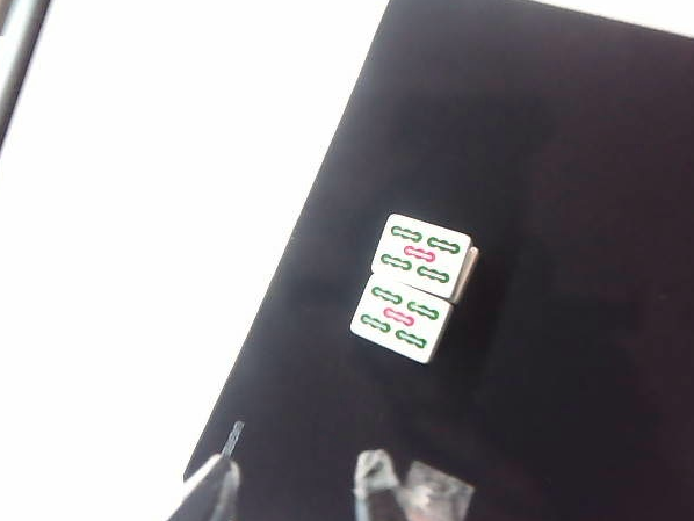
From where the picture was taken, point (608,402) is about 27.1 cm away.
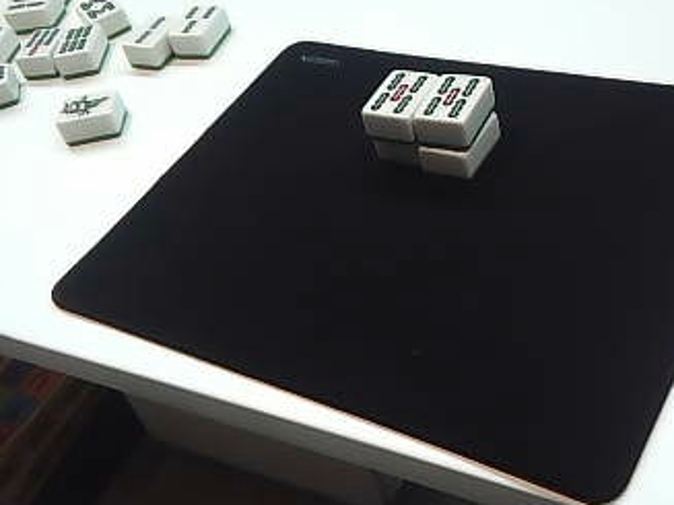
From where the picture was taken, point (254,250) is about 56.2 cm away.
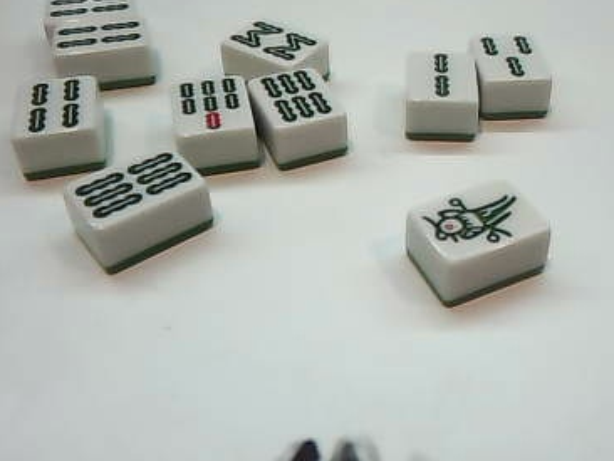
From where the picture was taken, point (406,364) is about 24.9 cm away.
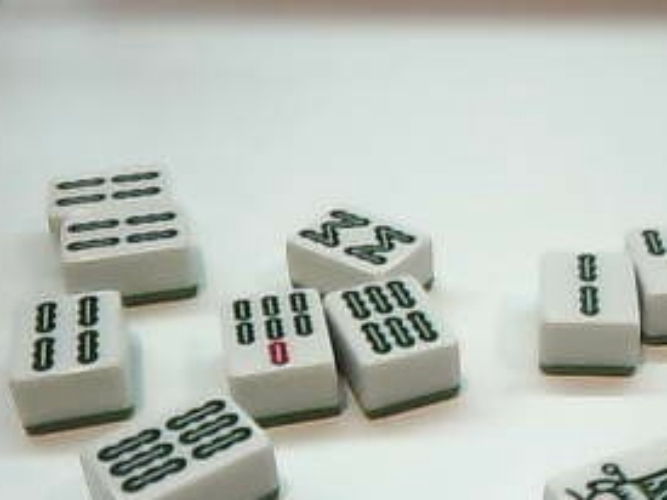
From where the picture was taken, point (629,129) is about 50.3 cm away.
